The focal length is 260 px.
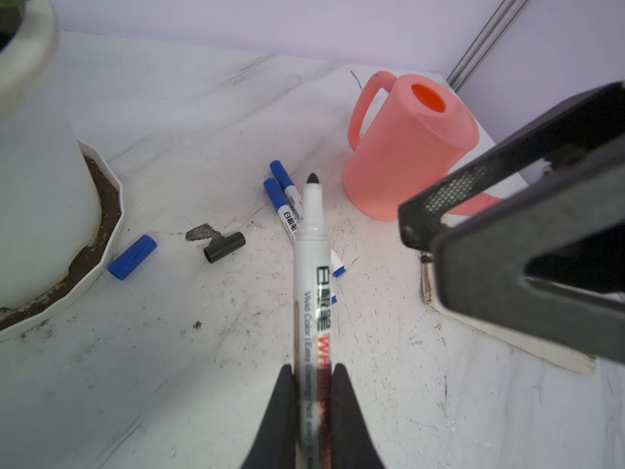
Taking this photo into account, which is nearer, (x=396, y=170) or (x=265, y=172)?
(x=396, y=170)

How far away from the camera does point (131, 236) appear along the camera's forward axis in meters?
0.219

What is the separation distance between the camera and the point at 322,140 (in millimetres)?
354

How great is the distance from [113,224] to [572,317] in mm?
261

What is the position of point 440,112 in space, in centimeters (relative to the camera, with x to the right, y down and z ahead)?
(11.9, -10.7, 24.4)

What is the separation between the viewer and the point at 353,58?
1.562ft

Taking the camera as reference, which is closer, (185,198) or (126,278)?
(126,278)

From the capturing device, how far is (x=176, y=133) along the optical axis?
27.9cm

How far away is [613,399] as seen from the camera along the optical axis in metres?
0.312

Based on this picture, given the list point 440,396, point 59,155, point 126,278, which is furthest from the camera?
point 440,396

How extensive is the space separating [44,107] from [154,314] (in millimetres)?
135

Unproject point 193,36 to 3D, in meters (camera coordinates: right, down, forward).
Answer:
(-0.158, -0.246, 0.349)

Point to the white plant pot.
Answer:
(20, 183)

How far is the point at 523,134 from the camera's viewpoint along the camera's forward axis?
0.088m

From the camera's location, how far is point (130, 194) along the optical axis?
0.768ft

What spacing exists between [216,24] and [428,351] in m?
0.450

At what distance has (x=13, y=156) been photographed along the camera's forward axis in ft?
0.365

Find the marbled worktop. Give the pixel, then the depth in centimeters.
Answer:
(190, 386), 18.6 centimeters

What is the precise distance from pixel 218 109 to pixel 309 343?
0.309 meters
